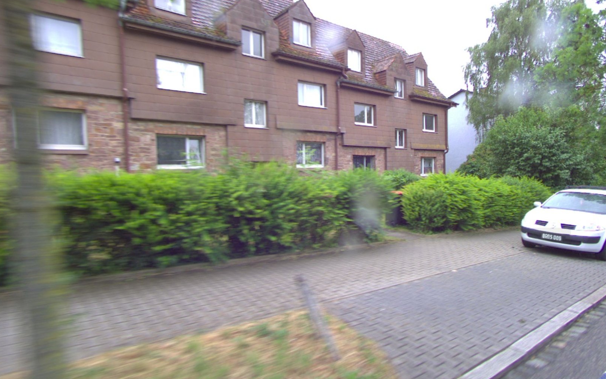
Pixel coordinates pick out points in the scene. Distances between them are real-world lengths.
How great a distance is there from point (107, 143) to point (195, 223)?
26.4 feet

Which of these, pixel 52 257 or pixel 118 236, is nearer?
pixel 52 257

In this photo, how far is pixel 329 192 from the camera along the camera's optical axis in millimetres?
7388

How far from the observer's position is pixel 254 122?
15.3 metres

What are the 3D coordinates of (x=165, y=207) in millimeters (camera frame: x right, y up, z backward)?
(-2014, -245, -5543)

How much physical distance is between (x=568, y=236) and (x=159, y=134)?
40.3ft

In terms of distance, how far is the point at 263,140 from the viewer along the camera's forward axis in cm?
1536

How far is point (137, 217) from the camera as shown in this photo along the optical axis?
16.8ft

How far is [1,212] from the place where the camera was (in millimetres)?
4316

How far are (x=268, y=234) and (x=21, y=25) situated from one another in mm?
4975

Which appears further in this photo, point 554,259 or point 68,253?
point 554,259

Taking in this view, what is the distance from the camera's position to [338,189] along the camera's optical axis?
7587 mm

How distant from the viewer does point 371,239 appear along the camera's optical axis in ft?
28.2

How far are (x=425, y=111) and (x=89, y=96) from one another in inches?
712

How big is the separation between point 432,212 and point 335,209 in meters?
3.67

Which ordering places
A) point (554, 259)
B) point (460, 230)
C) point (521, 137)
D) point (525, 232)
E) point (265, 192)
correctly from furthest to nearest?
point (521, 137) > point (460, 230) > point (525, 232) > point (554, 259) > point (265, 192)

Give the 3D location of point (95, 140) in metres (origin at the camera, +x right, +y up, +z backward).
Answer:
(-6.44, 1.48, -11.81)

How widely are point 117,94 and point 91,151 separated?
1.87m

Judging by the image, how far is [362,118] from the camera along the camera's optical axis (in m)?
21.8

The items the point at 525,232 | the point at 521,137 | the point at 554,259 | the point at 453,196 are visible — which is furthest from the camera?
the point at 521,137

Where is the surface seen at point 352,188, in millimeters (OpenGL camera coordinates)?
(1043, 24, -7728)

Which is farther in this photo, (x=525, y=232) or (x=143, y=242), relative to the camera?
(x=525, y=232)

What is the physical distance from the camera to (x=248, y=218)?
21.6 feet
